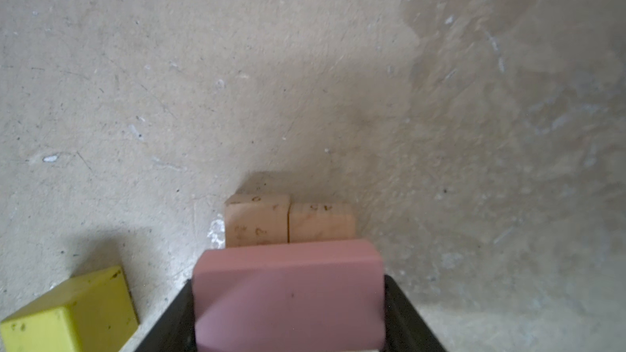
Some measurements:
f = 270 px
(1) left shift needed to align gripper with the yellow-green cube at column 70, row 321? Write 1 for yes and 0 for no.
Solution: 1
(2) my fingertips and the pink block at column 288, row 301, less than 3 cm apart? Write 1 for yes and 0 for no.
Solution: 1
